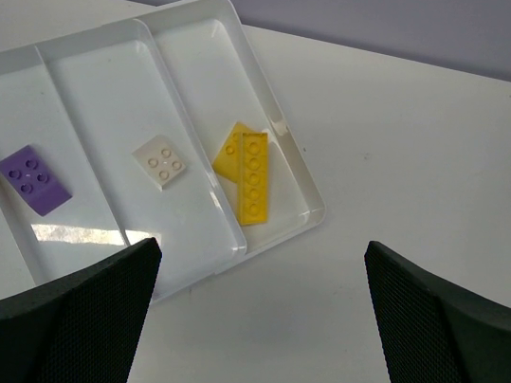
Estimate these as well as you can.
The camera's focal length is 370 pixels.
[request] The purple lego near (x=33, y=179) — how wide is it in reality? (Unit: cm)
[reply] About 3.4 centimetres across.
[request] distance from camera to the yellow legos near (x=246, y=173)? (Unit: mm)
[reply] Close to 386 millimetres.
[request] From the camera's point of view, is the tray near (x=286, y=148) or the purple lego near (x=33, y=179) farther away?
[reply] The tray is the more distant one.
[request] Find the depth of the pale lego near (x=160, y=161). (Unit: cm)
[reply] Estimated at 36.9 centimetres.
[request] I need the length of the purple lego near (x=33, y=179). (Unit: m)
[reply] It's 0.061 metres long.
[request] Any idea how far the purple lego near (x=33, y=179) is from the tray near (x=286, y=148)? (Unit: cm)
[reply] Straight line: 25.0 centimetres.
